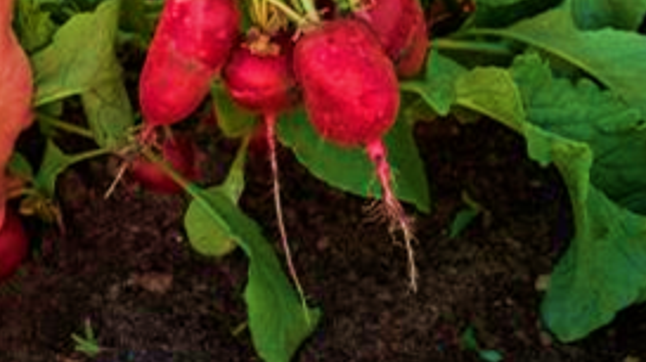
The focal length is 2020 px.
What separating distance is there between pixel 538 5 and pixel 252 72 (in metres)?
0.51

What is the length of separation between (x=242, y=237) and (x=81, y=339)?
22cm

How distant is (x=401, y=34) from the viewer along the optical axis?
2.16 metres

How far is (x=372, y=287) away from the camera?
93.2 inches

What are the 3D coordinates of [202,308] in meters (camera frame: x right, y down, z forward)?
(-0.14, 0.15, 2.33)

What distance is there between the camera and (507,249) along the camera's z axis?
2416 mm

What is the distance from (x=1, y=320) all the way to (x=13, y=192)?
0.15 metres

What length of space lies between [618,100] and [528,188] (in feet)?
0.82

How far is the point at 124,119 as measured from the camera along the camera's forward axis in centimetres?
227

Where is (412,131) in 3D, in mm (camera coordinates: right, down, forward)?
(111, -62, 2525)

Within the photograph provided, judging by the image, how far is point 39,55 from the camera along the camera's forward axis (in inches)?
86.4

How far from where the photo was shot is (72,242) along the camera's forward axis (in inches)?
92.7

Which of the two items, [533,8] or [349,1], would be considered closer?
[349,1]

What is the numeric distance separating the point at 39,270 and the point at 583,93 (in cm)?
65

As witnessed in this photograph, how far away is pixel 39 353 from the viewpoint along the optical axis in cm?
226

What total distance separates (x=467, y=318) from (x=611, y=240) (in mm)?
210

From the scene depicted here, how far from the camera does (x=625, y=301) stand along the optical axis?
87.8 inches

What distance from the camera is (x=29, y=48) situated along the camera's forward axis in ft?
7.23

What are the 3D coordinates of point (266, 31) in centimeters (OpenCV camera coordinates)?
(-6, -16, 212)

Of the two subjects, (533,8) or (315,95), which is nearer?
(315,95)
